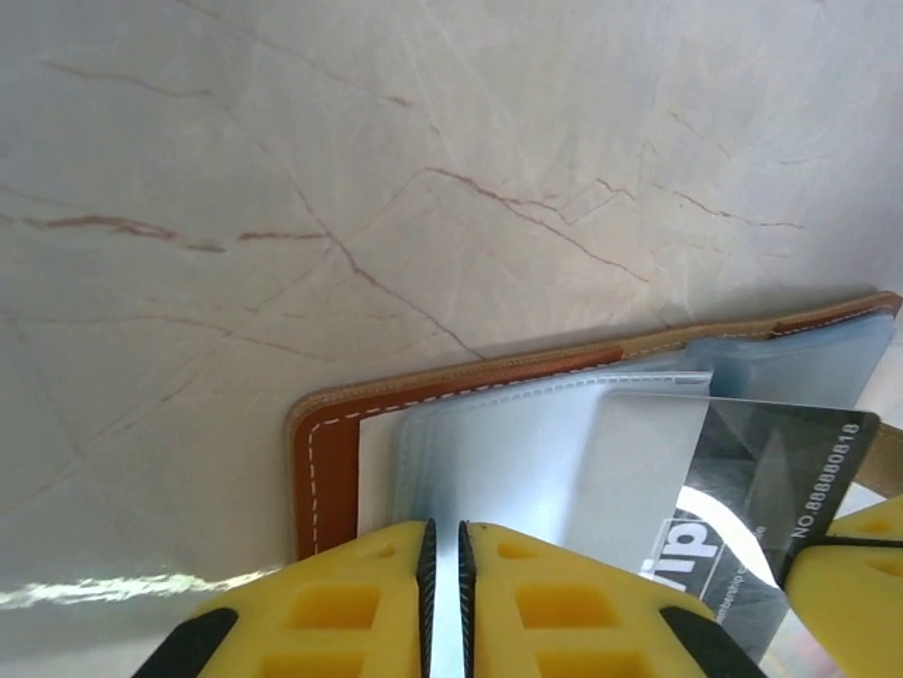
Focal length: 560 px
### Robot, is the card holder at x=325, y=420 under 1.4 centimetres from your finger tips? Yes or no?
No.

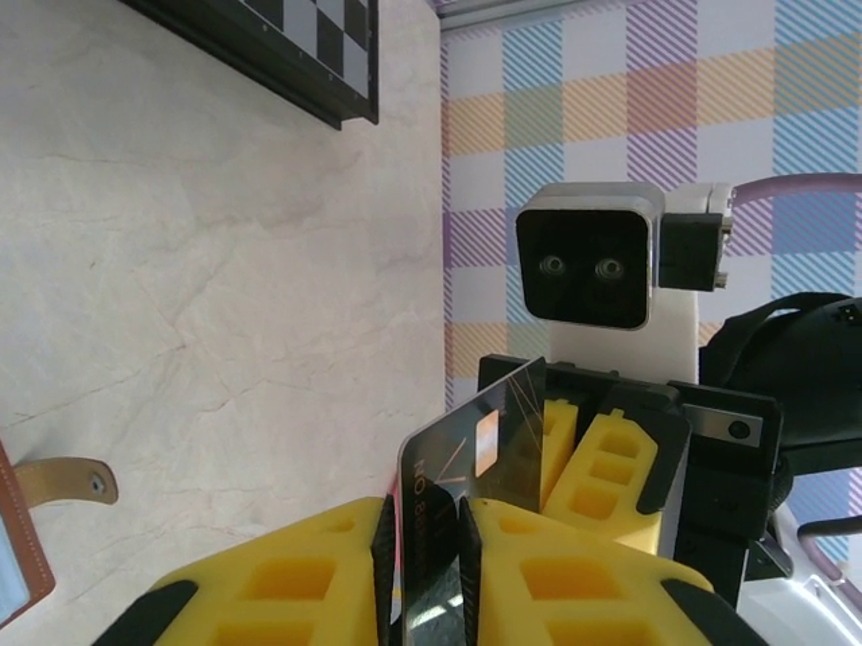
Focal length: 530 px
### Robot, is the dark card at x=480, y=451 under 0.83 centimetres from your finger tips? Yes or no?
No.

